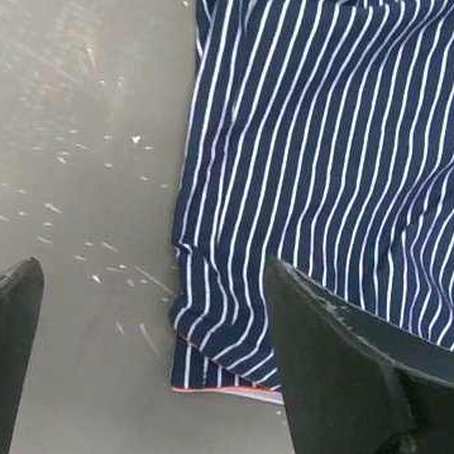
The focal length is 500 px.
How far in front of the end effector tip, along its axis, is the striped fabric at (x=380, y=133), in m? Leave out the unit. 0.071
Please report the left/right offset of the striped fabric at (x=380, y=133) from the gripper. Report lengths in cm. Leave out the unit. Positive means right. +9.2
